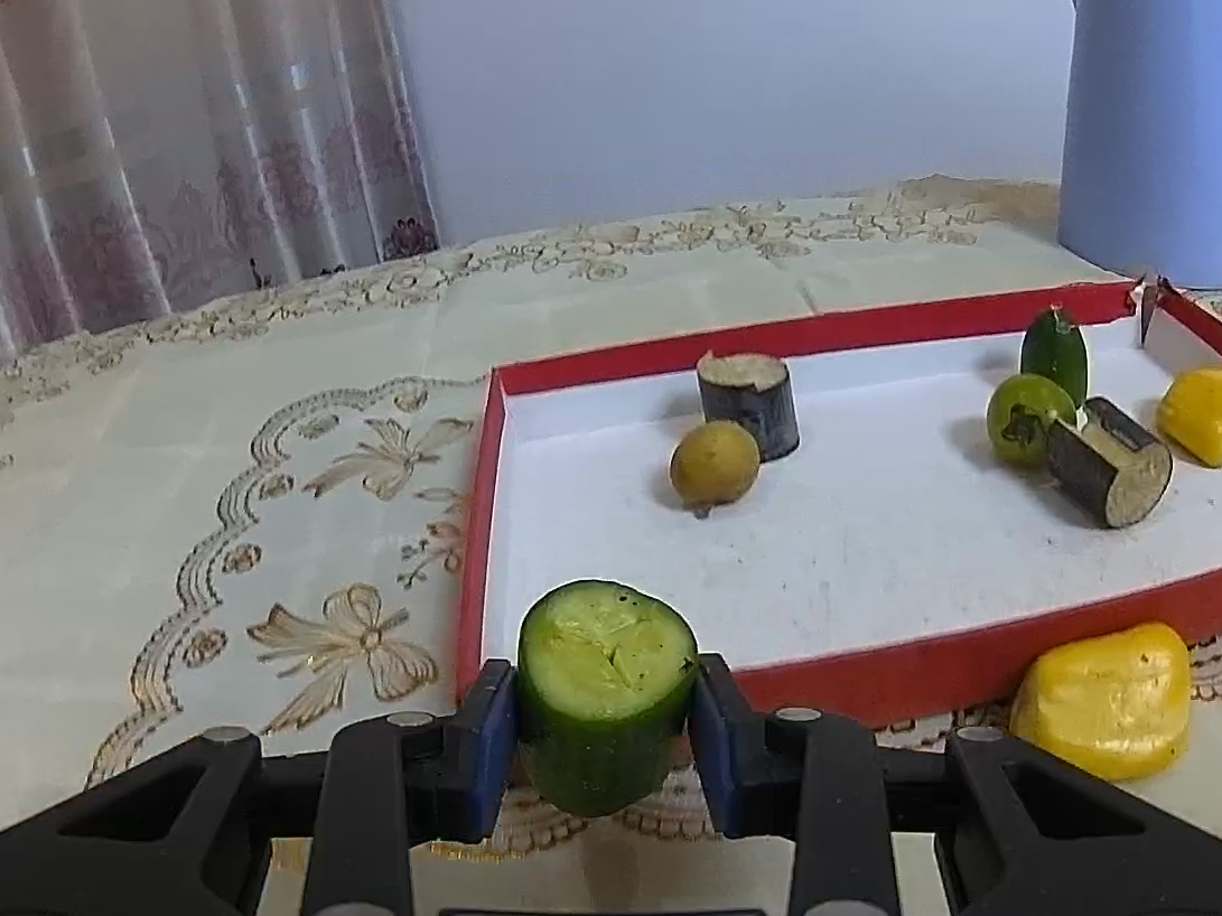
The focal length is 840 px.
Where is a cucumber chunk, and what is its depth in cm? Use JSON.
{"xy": [607, 691], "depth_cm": 13.4}
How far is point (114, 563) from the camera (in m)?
0.318
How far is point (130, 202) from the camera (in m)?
0.821
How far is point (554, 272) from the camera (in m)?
0.526
